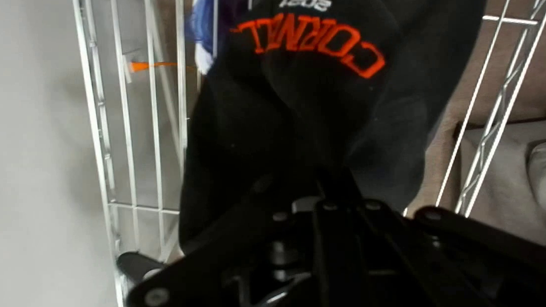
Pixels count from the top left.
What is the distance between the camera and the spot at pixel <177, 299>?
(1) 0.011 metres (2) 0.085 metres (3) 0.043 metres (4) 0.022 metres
2

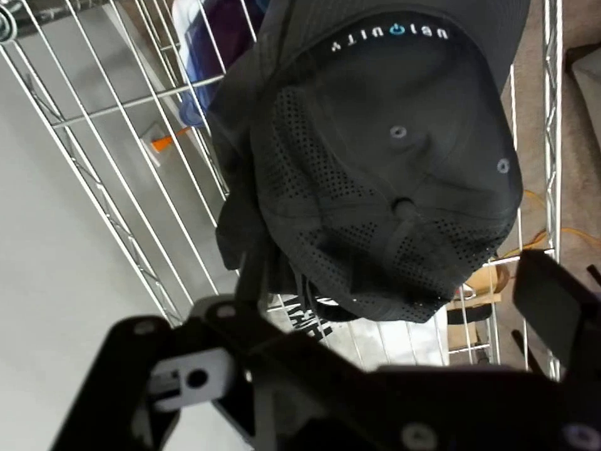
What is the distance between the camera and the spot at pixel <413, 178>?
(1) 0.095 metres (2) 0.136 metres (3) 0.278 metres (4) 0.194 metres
3

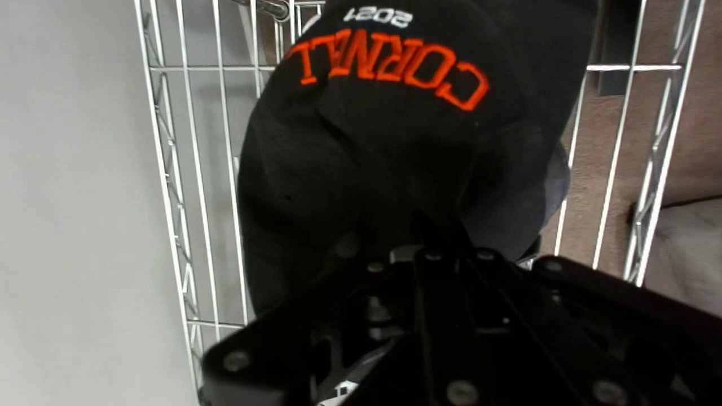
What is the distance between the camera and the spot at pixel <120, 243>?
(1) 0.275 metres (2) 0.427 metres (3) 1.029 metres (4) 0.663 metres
4

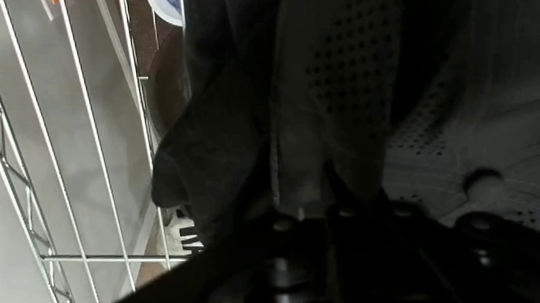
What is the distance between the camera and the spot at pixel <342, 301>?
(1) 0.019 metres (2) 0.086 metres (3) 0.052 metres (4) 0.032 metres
2

